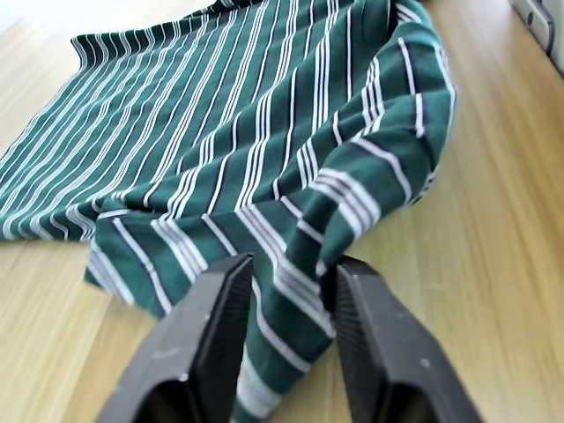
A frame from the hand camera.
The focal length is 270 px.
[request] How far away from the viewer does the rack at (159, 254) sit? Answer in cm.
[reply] rack not visible
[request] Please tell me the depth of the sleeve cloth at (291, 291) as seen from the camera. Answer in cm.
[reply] 9.3
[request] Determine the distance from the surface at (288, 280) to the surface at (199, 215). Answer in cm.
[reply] 6.5
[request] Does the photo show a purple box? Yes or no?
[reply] no
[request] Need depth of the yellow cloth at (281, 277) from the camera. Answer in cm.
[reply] no yellow cloth visible
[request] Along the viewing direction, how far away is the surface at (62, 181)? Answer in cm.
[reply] 22.4
